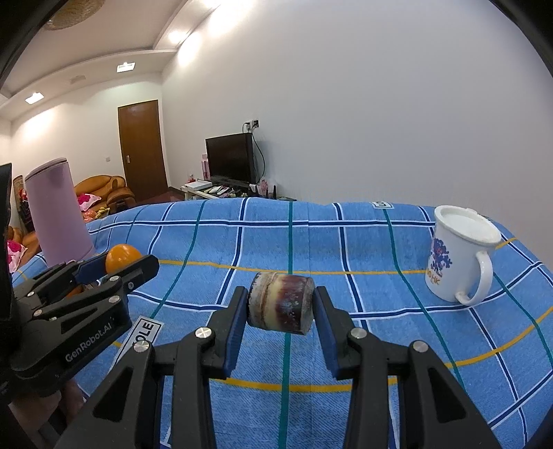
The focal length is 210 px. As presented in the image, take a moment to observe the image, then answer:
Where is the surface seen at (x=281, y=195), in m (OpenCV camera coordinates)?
(0.018, -0.346, 1.718)

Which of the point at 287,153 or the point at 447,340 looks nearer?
the point at 447,340

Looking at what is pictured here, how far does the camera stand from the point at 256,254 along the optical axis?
0.999ft

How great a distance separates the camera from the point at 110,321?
0.075 meters

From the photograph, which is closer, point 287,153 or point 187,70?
point 287,153

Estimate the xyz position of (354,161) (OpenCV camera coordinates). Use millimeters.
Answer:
(461, -464, 1177)

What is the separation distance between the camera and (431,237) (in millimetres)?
271

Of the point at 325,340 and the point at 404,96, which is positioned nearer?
the point at 325,340

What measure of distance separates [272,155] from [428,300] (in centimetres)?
163.9

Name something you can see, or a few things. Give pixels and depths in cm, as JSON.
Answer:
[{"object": "television", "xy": [230, 159], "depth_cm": 183.4}, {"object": "white printed mug", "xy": [460, 256], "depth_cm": 16.6}, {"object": "orange fruit", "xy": [122, 261], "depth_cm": 13.1}]

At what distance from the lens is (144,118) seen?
3.089m

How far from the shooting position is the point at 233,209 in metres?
0.342

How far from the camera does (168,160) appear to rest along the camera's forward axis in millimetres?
3575

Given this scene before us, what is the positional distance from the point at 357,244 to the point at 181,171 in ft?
11.660

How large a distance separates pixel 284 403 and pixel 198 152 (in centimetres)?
293.6

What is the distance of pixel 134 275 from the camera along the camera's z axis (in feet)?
0.394

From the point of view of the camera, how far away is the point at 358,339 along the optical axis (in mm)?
70

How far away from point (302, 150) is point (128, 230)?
1323mm
